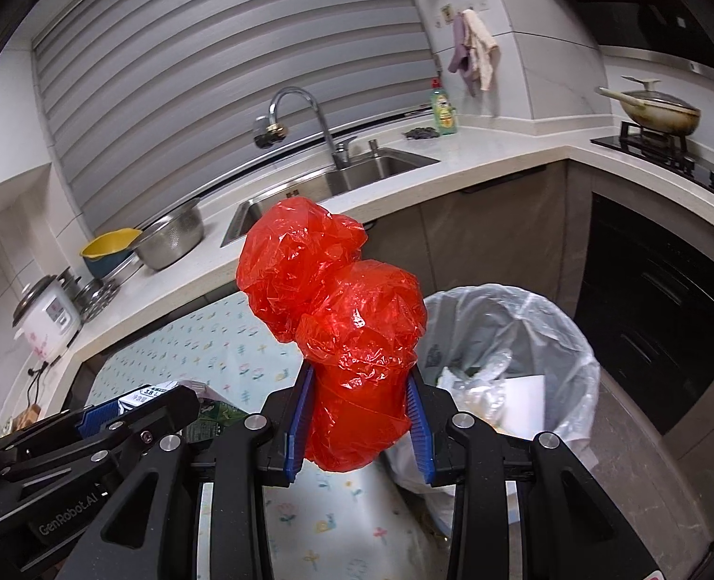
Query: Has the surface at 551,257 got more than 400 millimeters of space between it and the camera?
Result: yes
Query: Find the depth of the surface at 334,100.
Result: roughly 938 millimeters
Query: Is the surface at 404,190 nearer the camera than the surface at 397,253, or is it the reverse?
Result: the surface at 404,190
